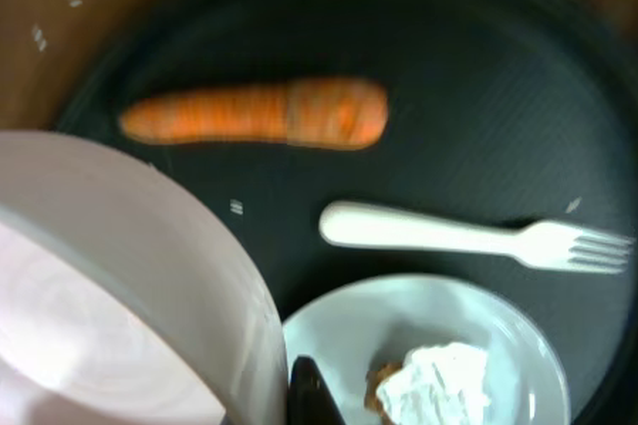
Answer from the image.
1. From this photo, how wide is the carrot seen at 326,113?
26 mm
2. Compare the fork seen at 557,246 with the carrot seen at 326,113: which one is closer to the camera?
The carrot
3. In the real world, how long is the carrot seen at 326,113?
129 mm
